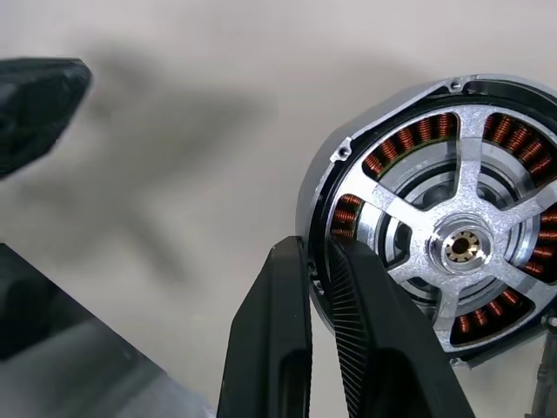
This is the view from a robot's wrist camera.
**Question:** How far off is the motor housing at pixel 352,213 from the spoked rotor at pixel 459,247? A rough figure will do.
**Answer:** The segment joining the spoked rotor at pixel 459,247 and the motor housing at pixel 352,213 has a length of 3 centimeters.

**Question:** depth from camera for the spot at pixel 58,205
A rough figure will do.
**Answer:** The camera sees the spot at pixel 58,205 at a depth of 19 centimeters.

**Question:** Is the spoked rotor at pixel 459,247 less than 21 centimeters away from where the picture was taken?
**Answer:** yes

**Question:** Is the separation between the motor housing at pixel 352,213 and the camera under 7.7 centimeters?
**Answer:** no

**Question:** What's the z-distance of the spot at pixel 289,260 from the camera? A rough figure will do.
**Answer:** The range from the camera to the spot at pixel 289,260 is 8 centimeters.

